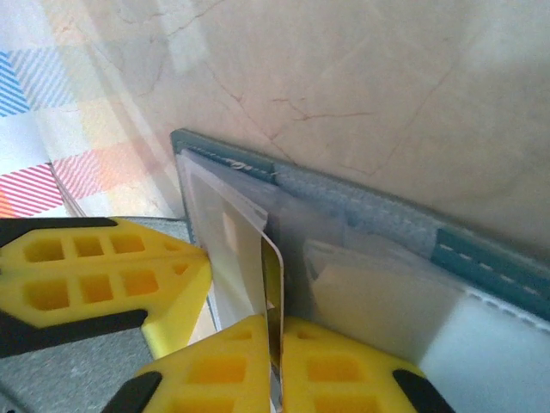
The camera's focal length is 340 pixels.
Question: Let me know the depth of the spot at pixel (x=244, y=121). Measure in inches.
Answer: About 3.6 inches from the camera.

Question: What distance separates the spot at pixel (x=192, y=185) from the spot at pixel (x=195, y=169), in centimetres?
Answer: The distance is about 0.8 centimetres.

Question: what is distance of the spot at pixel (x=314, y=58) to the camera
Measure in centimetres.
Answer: The camera is 6.5 centimetres from the spot at pixel (x=314, y=58).

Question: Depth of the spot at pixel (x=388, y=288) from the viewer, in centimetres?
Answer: About 6.5 centimetres from the camera.

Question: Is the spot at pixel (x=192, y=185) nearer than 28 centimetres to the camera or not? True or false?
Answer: True.

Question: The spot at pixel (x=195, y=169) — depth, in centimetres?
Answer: Looks like 10.9 centimetres.

